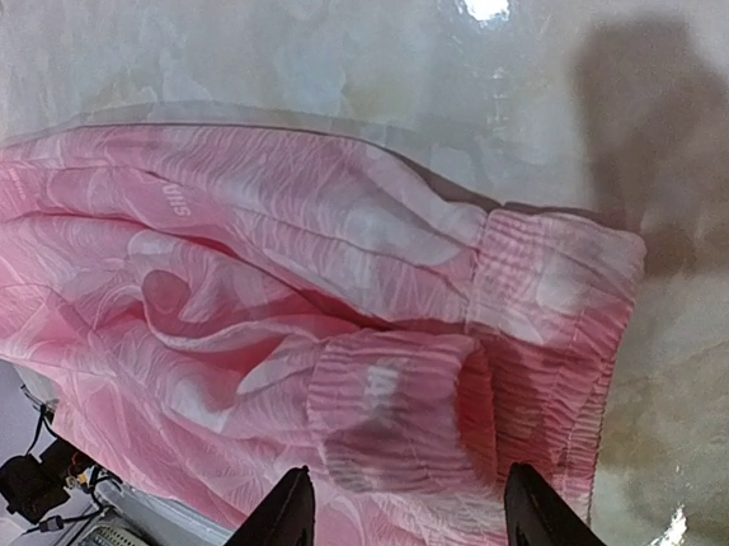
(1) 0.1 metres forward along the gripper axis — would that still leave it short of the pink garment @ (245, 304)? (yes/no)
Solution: no
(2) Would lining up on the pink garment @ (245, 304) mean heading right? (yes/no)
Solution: no
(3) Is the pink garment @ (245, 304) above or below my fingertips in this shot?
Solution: above
